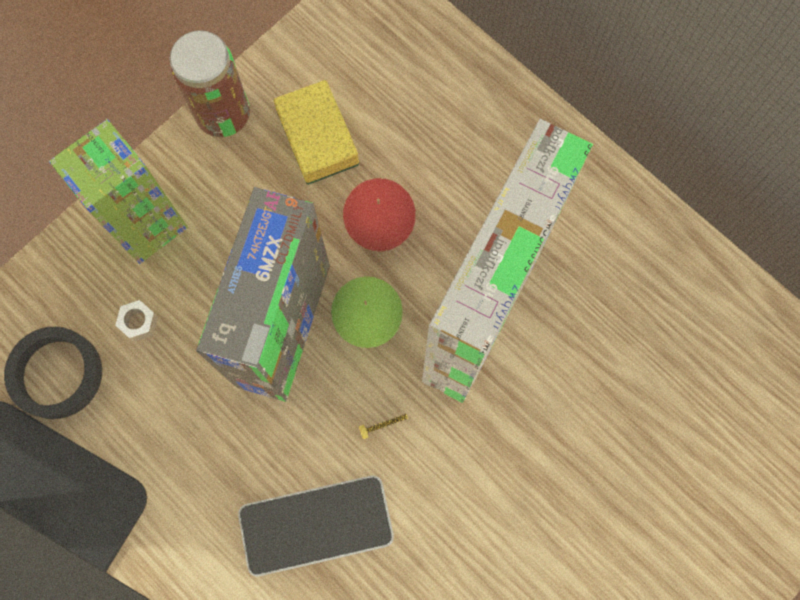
From where the picture was taken, the nut @ x=128, y=313 is about 104.3 cm away.
The range from the camera to the box @ x=501, y=259 is 77.2 cm.
Comparing how far the surface at x=778, y=264 and the surface at x=15, y=439 are from the camera, the nearer is the surface at x=15, y=439.
The distance from the camera to the surface at x=323, y=133 is 107.5 cm.
As far as I can tell, the surface at x=195, y=532 is 99.5 cm from the camera.
Measured from the camera, the surface at x=235, y=102 is 104.9 cm away.
Relative to the camera, the surface at x=6, y=426 sits at a depth of 101.5 cm.
The real-world distance between the box @ x=501, y=259 and the nut @ x=128, y=313 is approximately 48.2 cm.
